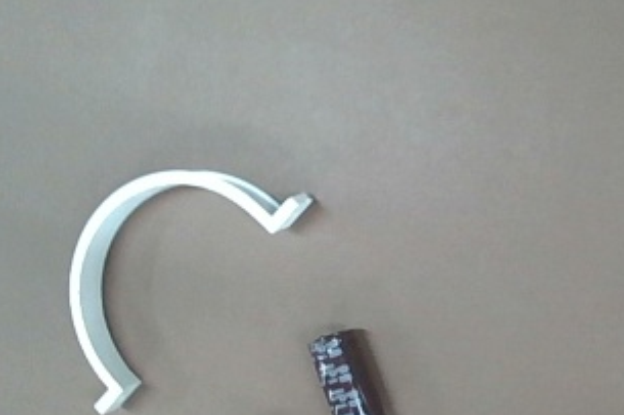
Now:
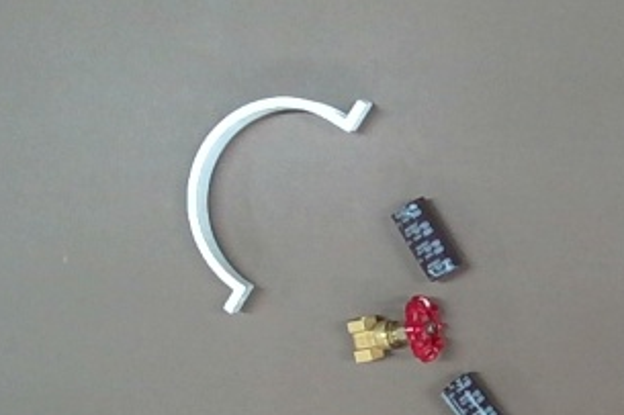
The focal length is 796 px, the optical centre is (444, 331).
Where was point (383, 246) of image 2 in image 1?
[297, 372]
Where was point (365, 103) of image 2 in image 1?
[302, 199]
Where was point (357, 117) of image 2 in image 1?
[288, 215]
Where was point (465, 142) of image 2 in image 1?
[417, 270]
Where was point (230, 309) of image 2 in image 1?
[102, 409]
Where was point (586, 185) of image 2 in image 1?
[556, 356]
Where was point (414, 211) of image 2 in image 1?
[334, 349]
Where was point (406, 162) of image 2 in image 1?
[341, 279]
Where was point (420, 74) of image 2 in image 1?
[377, 176]
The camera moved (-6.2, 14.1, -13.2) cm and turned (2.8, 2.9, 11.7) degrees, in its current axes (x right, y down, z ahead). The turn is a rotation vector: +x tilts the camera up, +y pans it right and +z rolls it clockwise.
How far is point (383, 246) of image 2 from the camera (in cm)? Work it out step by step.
Match in image 1: (297, 372)
Lens distortion: small
With the camera's turn undone = (297, 372) rotated by (-2.8, -2.9, -11.7) degrees = (270, 445)
Shift in y = 445 - 246 = 199 px
Pixels from centre = 445 - 331 = 114 px
Depth = (focal length × move down - pixels from centre × move ahead) / shift = (796 × 14.1 - 114 × (-13.2)) / 199 = (11223.6 - (-1504.8)) / 199 = 12728.4 / 199 = 64.0 cm
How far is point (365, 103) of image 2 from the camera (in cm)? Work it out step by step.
Match in image 1: (302, 199)
Lens distortion: small
With the camera's turn undone = (302, 199) rotated by (-2.8, -2.9, -11.7) degrees = (241, 273)
Shift in y = 273 - 103 = 170 px
Pixels from centre = 273 - 331 = -58 px
Depth = (focal length × move down - pixels from centre × move ahead) / shift = (796 × 14.1 - (-58) × (-13.2)) / 170 = (11223.6 - 765.6) / 170 = 10458 / 170 = 61.5 cm
